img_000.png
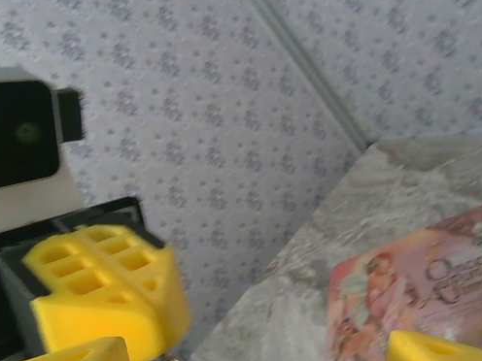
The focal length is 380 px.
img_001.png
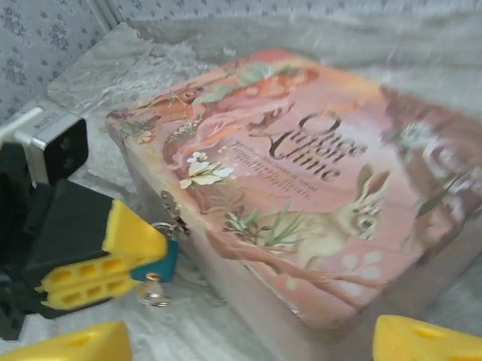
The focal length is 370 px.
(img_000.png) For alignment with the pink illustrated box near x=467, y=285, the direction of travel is right.
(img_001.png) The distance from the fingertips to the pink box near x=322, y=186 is 12.5 centimeters.
